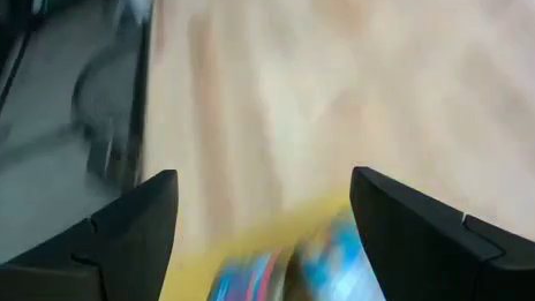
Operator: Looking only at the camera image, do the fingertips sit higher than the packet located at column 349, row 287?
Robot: Yes.
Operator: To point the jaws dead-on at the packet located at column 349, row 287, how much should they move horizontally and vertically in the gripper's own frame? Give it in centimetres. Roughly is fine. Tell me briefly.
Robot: You'd move 4 centimeters to the right and 8 centimeters down.
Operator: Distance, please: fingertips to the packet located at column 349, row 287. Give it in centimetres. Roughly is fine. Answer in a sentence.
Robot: From the end effector fingertips to the packet located at column 349, row 287 it is 10 centimeters.
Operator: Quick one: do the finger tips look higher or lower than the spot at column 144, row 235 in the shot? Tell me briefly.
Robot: The finger tips are higher in the shot.
